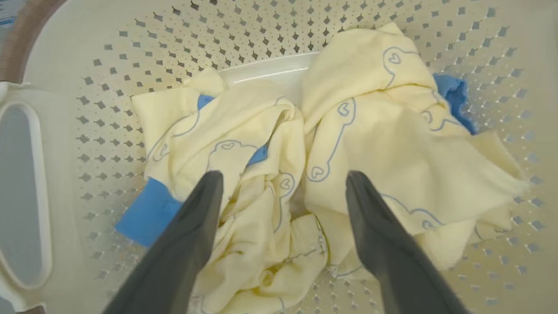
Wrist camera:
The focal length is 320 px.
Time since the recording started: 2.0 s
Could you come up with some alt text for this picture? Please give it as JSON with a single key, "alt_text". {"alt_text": "Crumpled pale yellow cloth with blue heart patterns in a light plastic basket, with two dark gripper fingers in front"}
Tell which is farther away: the clothes at [391, 147] or the point at [19, 141]. Looks like the point at [19, 141].
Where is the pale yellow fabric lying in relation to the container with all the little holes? The pale yellow fabric is lying inside the container, on its perforated bottom.
Which object, the point at [416, 280] or the point at [104, 30], has more distance to the camera? The point at [104, 30] is the farther one.
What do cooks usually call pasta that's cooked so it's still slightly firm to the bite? Al dente
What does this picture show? It shows two dark gripper fingers above a light perforated basket holding crumpled yellow cloth with a heart pattern and some blue fabric.
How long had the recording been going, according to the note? The recording had been going for 2.0 s.
Pick the nearer of the point at [103, 130] and the point at [541, 215]. Should be the point at [541, 215].
